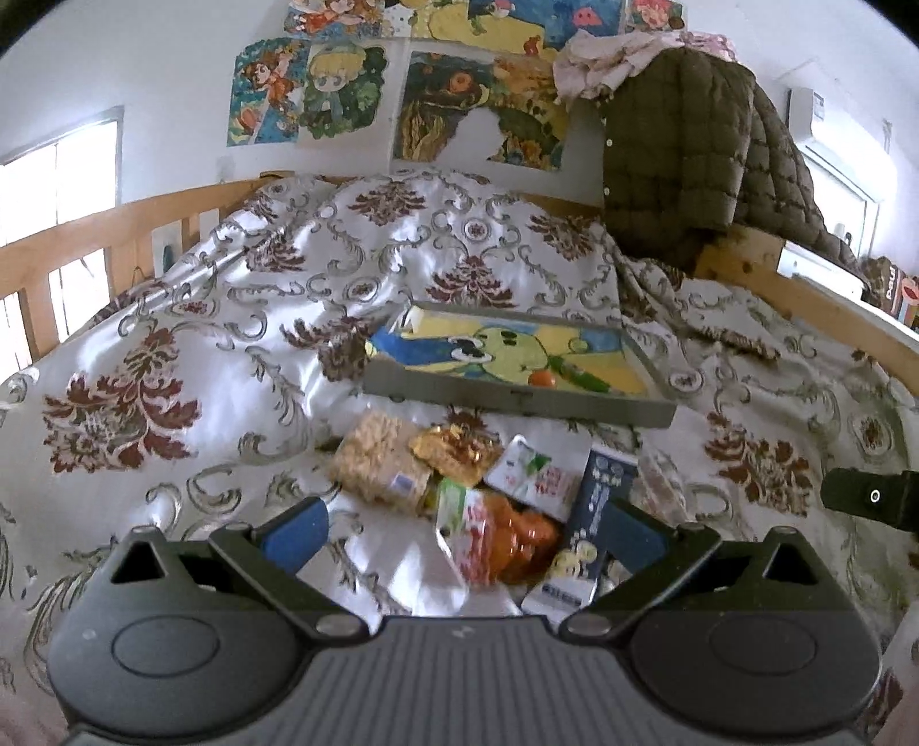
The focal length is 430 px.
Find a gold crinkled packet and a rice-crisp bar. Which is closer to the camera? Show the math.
Gold crinkled packet: pixel (457, 451), depth ≈ 35.1 cm
Rice-crisp bar: pixel (382, 459), depth ≈ 31.2 cm
Depths: 31.2 < 35.1
Closer to the camera: rice-crisp bar
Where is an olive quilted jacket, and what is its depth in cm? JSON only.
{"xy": [690, 150], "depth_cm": 75.0}
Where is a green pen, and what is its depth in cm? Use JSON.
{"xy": [578, 376], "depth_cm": 51.6}
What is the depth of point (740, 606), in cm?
5.6
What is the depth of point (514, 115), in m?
1.10
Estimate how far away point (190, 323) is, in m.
0.36
